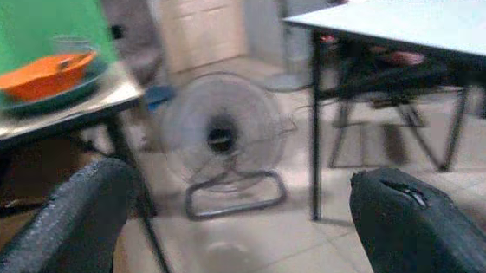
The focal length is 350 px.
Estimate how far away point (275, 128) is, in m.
1.237
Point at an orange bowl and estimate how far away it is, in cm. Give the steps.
Position in the image: (40, 80)
Edge pixels: (3, 91), (90, 62)
Size in pixels = sqrt((90 - 3)**2 + (91 - 62)**2) = 92 px
True size ~ 15.7 cm
Depth = focal length * true size / size in pixels = 350 * 15.7 / 92 = 59.7 cm
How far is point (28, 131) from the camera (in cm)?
55.2
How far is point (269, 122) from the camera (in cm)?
123.4
